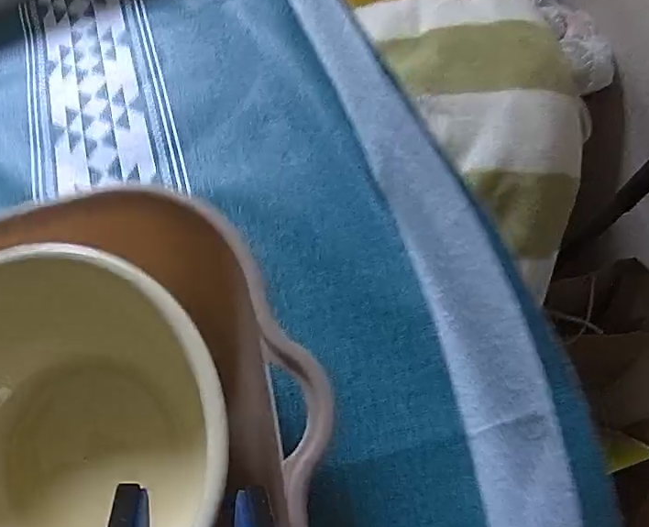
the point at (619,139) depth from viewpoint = 60.6 centimeters
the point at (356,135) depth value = 22.2 centimeters
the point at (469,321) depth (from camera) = 17.7 centimeters
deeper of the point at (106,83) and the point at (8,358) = the point at (106,83)
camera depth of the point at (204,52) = 24.4 centimeters
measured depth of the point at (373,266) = 20.2 centimeters
